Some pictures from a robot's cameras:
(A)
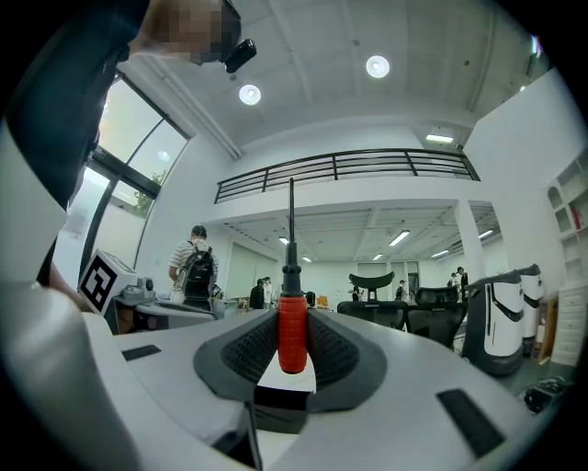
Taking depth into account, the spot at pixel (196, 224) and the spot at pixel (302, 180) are 2.62 m apart.
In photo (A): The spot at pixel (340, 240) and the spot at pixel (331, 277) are 2.27 m apart.
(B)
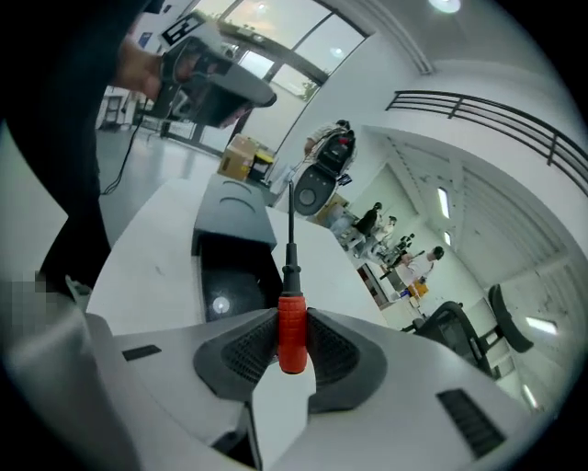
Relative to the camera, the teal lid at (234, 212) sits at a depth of 0.28 m.
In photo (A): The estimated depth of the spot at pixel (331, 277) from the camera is 5.86 m.
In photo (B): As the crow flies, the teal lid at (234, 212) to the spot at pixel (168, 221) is 0.17 m.
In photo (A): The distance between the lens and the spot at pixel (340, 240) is 4.30 m.
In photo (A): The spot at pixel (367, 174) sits 2.29 m from the camera.
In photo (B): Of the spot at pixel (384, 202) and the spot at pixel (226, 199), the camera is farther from the spot at pixel (384, 202).
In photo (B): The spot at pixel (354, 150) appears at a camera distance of 1.01 m.
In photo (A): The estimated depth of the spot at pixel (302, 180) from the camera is 2.68 m.
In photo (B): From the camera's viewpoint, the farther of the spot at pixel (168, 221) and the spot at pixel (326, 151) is the spot at pixel (326, 151).
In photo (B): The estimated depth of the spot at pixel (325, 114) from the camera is 2.16 m.
